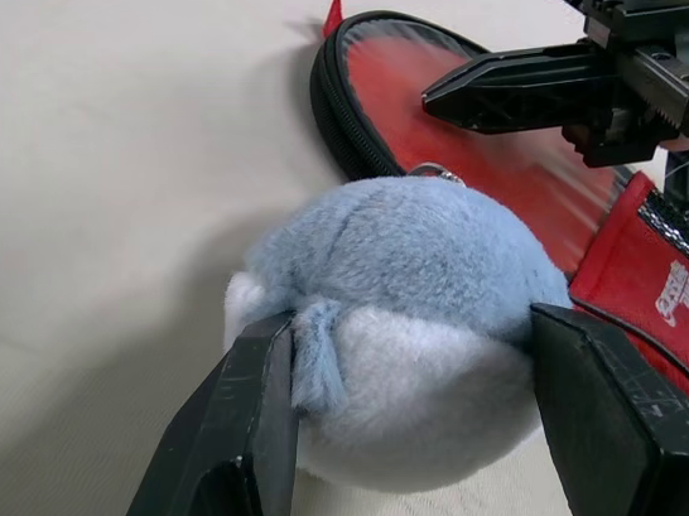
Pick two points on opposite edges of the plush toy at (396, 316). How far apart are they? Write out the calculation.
Real span ≈ 6.5 cm
Opposite edges: (320, 197), (490, 464)
Span in the image = sqrt((490 - 320)^2 + (464 - 197)^2) = 317 px
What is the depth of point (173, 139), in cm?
15.7
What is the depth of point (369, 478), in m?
0.09
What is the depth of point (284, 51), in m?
0.22
